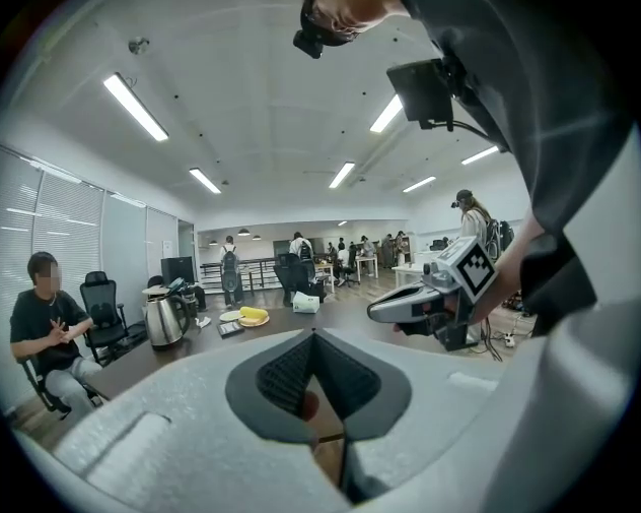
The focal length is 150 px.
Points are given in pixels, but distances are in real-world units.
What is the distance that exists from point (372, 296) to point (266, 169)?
4.525 meters

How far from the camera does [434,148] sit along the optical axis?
289.2 centimetres

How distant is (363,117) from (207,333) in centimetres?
385.7

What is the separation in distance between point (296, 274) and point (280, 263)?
0.809ft

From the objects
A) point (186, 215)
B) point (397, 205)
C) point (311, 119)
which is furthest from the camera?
point (397, 205)

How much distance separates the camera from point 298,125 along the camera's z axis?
2.581m

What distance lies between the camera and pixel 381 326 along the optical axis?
0.624 meters

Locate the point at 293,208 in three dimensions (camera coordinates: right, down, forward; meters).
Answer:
(-0.876, -1.565, 4.845)

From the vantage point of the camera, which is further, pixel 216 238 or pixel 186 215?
pixel 216 238

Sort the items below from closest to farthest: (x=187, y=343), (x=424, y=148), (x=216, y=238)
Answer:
(x=187, y=343) → (x=424, y=148) → (x=216, y=238)

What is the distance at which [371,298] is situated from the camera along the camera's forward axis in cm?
321.5

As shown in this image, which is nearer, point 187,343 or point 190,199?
point 187,343

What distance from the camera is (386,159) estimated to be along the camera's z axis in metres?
3.646

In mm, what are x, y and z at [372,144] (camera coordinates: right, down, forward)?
(1302, -2746, 3190)

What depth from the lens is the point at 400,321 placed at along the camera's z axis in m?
0.192

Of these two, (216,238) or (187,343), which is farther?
(216,238)

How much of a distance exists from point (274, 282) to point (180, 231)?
3355 mm

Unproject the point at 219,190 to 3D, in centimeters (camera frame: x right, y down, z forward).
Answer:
(-248.4, -163.2, 319.5)

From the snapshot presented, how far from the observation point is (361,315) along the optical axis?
2.512 ft

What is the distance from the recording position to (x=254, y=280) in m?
4.846

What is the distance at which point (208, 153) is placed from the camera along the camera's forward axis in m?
2.763

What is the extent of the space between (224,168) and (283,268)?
386.1 cm

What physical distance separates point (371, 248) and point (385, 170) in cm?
260.8
